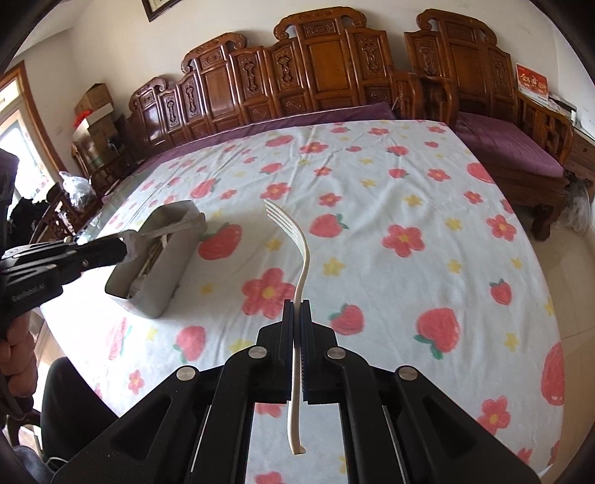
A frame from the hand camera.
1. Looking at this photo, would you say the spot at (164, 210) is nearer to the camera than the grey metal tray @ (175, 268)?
no
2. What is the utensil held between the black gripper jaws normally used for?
It is a fork, normally used for picking up and eating food.
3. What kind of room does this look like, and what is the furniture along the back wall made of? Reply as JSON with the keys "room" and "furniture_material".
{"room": "living room", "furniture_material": "wood"}
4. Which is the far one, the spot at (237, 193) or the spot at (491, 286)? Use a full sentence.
Of the spot at (237, 193) and the spot at (491, 286), the more remote from the camera is the spot at (237, 193).
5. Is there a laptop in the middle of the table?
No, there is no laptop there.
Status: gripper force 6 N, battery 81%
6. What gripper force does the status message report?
6 N
